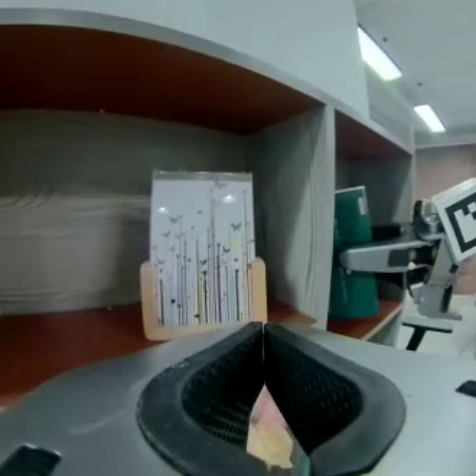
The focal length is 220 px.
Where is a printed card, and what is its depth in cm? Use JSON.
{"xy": [202, 266], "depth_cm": 17.8}
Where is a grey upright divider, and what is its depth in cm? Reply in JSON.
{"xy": [296, 218], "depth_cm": 21.9}
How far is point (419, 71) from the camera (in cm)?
211.0
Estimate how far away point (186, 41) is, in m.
0.107
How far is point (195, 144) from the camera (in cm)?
24.9
